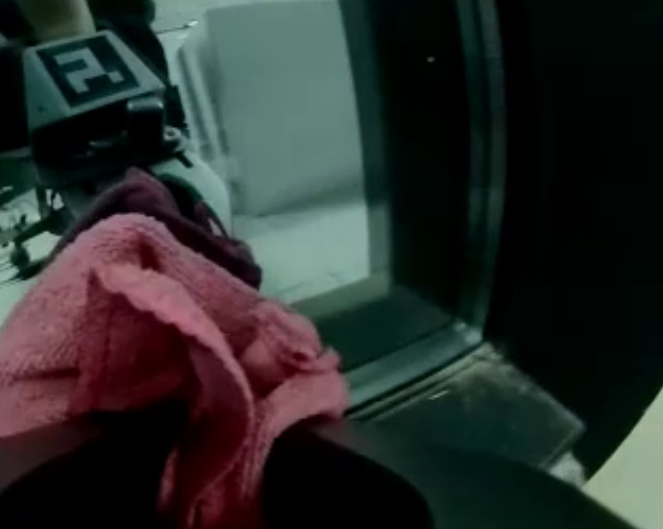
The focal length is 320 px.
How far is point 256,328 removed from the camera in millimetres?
94

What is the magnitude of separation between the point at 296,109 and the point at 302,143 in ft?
0.30

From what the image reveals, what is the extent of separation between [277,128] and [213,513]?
2.752ft

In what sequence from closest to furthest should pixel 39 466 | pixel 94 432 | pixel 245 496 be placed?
pixel 39 466 < pixel 94 432 < pixel 245 496

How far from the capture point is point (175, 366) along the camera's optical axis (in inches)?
3.30

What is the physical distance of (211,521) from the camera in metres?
0.08

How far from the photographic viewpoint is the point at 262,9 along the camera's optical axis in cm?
65.0

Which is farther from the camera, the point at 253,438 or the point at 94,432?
the point at 253,438

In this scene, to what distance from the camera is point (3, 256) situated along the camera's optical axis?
747 millimetres

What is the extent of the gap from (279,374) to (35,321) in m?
0.07

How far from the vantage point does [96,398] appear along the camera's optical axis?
68 millimetres

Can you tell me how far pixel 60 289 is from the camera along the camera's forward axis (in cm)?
6.7

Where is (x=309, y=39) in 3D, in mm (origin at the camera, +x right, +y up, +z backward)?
(-23, 580, -739)

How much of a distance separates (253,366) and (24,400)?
0.07 m

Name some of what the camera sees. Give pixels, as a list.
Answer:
- dark upright frame post (564,90)
- glass (247,26)
- cloth (162,345)

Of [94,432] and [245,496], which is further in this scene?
[245,496]

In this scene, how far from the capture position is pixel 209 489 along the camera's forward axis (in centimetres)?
7.6

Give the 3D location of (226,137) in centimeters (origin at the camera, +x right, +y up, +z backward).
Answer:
(-24.7, 32.1, -73.1)
